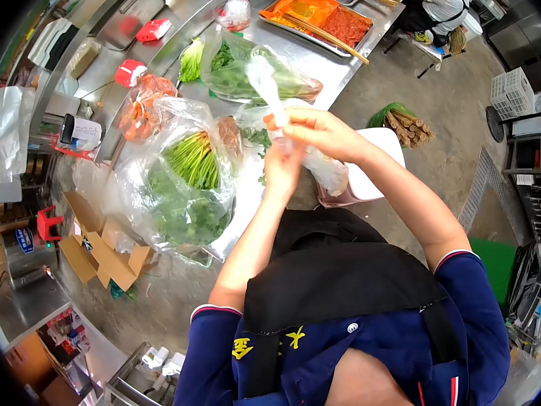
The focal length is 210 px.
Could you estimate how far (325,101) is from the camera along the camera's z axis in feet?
2.01

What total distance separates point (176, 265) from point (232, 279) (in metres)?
1.34

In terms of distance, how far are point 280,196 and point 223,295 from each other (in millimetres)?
187

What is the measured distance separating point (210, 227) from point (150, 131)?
0.38 meters

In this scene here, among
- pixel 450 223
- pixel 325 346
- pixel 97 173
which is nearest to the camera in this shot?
pixel 325 346

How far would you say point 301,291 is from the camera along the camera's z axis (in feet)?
0.69

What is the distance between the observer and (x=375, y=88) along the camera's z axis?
1299 mm

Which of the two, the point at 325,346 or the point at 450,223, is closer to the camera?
the point at 325,346

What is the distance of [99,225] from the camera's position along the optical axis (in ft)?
3.87

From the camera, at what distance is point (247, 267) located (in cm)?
32.9

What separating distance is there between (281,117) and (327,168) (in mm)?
209

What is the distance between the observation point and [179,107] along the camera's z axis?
402 mm

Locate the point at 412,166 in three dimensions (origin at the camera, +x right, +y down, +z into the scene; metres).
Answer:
(1.209, -0.318, 1.459)

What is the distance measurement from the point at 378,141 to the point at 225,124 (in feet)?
2.15

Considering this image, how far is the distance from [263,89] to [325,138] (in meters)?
0.10

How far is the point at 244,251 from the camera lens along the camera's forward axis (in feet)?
1.09

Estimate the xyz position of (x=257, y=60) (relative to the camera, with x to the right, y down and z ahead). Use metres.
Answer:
(-0.021, -0.193, 0.234)

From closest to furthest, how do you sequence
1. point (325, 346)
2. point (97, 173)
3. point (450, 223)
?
point (325, 346), point (450, 223), point (97, 173)

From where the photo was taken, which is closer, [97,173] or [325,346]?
[325,346]

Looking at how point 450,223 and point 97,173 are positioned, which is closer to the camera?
point 450,223

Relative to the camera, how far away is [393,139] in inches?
31.15

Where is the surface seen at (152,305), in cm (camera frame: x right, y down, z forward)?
(-111.7, 93.8, 153.8)

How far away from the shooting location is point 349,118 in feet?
4.25
